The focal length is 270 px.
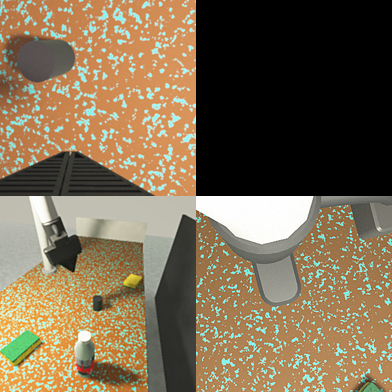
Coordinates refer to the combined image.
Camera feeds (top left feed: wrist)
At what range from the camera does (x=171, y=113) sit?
1.040 feet

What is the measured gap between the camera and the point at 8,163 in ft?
1.313

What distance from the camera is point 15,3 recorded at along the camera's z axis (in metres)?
0.341

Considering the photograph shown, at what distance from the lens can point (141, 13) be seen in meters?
0.302

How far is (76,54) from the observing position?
1.094 ft

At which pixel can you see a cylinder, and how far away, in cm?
(45,59), 28.1 cm

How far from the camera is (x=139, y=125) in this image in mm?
331
